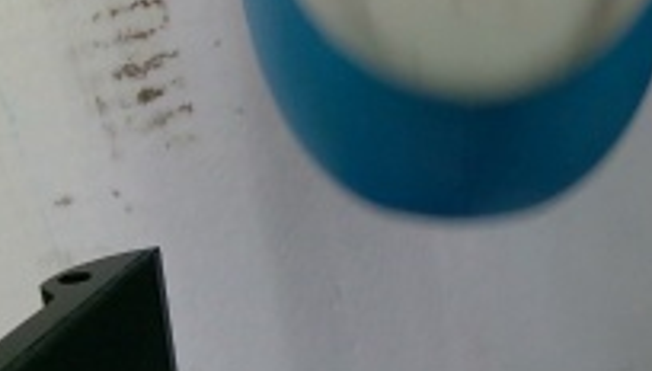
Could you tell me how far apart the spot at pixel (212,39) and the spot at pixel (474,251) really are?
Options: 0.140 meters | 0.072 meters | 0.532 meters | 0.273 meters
0.140 meters
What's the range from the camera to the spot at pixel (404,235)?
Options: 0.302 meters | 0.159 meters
0.302 meters
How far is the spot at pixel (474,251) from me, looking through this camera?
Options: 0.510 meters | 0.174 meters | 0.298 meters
0.298 meters
